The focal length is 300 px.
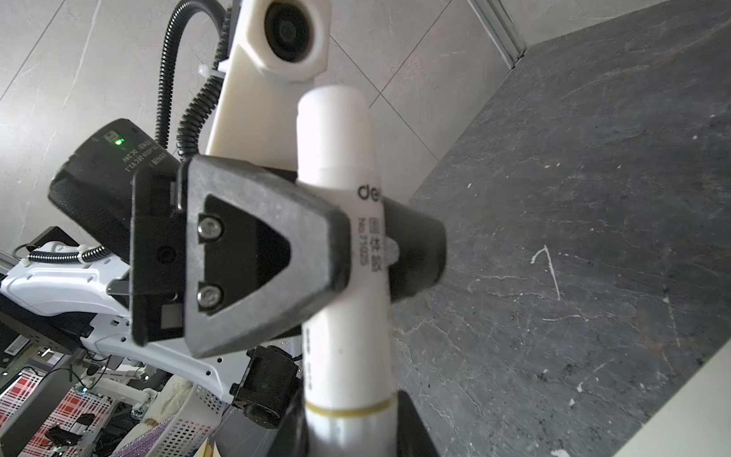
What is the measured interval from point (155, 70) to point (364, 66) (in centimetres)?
41.3

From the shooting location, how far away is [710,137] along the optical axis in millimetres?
292

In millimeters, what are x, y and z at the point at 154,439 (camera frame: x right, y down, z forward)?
(-482, 450, 657)

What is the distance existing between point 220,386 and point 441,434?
278 millimetres

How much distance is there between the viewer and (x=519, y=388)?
0.285 meters

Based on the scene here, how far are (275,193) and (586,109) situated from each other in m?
0.506

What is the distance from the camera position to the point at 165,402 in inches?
28.89

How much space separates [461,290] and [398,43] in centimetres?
52.9

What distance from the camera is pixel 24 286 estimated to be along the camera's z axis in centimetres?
29.3

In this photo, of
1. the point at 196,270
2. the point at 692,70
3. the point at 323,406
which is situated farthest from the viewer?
the point at 692,70

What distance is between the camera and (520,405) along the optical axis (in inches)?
10.87

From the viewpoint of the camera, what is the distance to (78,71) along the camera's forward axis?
533 millimetres

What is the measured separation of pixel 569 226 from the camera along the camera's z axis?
34.5cm

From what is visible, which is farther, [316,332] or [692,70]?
[692,70]

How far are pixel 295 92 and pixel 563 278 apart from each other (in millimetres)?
315

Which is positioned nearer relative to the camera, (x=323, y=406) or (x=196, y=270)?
(x=323, y=406)

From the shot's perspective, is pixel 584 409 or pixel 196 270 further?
pixel 584 409

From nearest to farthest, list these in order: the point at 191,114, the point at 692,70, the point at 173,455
the point at 191,114, the point at 692,70, the point at 173,455

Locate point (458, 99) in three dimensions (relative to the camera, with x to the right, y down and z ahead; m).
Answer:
(0.223, -0.290, 0.734)

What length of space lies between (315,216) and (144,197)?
9.0cm

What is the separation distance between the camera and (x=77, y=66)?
53.0cm

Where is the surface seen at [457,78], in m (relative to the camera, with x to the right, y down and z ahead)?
(0.215, -0.331, 0.719)

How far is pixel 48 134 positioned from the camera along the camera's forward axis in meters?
0.544
